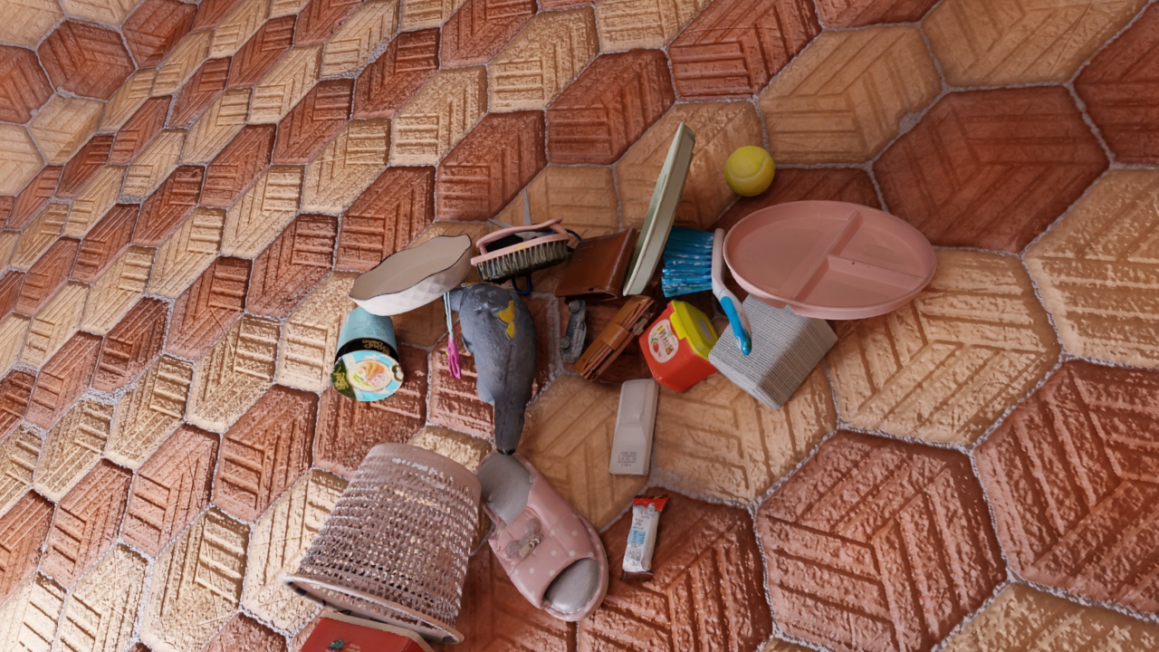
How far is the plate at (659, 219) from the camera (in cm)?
105.8
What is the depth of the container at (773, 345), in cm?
94.6
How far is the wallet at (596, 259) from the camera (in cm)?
115.2
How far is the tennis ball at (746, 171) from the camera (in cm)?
108.9
